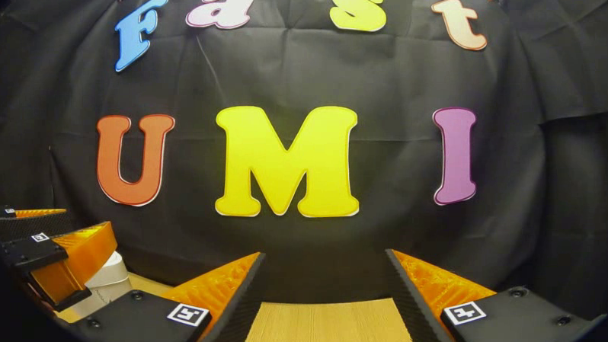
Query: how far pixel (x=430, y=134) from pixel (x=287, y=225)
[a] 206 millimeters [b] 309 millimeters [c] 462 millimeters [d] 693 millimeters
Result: c
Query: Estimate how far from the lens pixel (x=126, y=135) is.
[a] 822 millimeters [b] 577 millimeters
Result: b
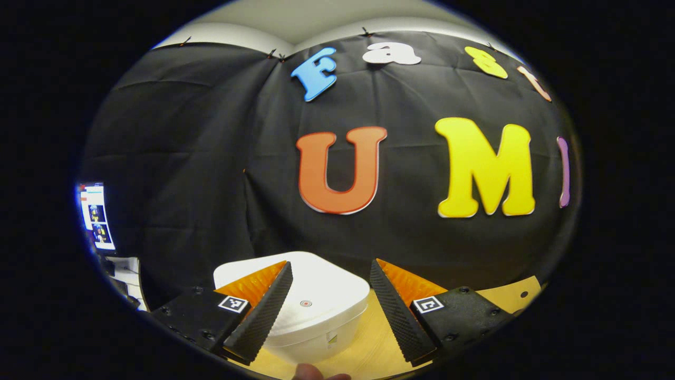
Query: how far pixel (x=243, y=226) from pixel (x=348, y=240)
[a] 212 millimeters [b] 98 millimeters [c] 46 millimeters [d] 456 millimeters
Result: d
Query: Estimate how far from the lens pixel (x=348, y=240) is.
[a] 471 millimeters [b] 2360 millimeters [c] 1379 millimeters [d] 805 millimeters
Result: a
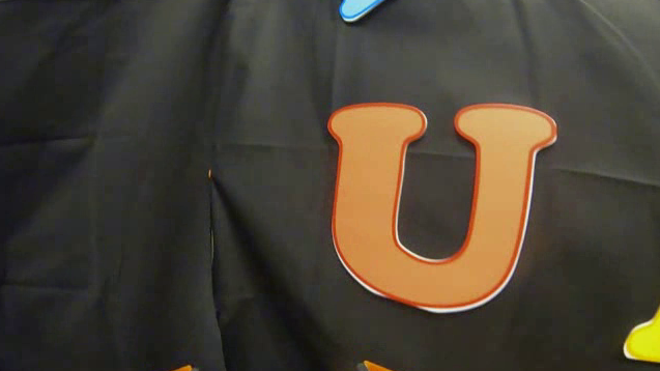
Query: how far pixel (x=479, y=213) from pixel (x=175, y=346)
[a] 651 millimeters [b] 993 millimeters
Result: a
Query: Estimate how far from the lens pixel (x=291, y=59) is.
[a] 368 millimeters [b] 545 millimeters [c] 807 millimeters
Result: b
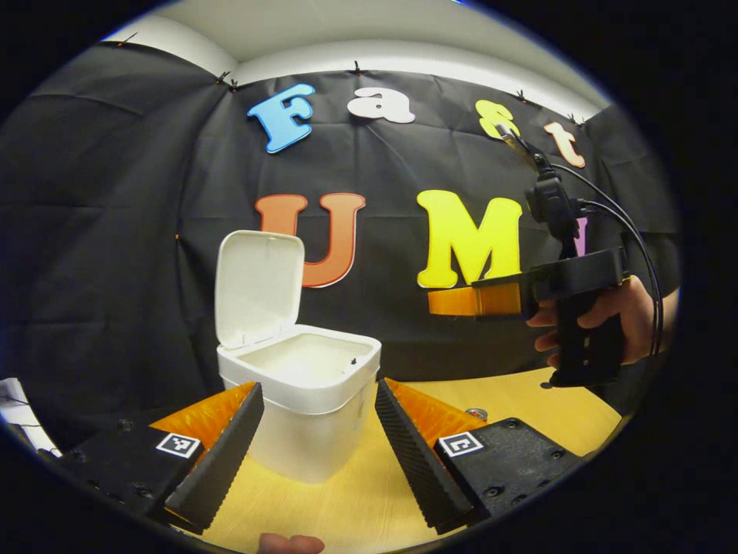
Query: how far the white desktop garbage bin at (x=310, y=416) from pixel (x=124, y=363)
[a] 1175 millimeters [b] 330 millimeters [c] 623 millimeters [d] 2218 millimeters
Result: c
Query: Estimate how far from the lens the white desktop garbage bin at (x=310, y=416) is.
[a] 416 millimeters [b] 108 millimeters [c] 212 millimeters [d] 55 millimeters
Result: c
